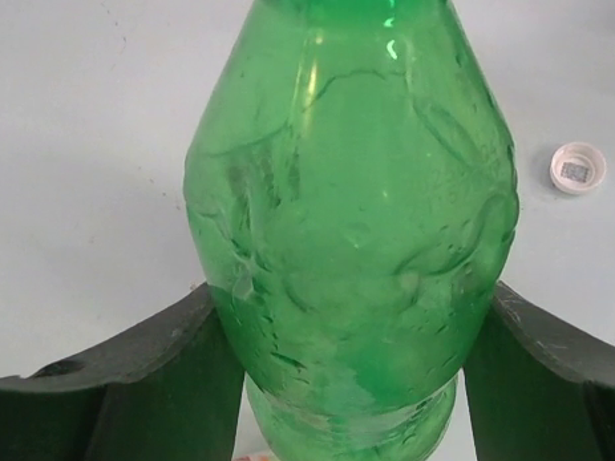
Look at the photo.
Input: Flicking between left and right images of a stereo camera here, which would appear to jump more: the white cap located at (578, 164) or the green bottle located at (351, 197)?
Output: The green bottle.
Input: If I tell you to grab whichever is farther left in the image, which do you take, the white cap located at (578, 164) or the green bottle located at (351, 197)?
Output: The green bottle.
Input: If I put my fingers on the left side of the green bottle located at (351, 197), from the camera's view, are they between the green bottle located at (351, 197) and the white cap located at (578, 164)?
Output: No.
Input: Which of the white cap located at (578, 164) or the green bottle located at (351, 197) could the wrist camera touch with a shorter straight move?
Output: The green bottle.
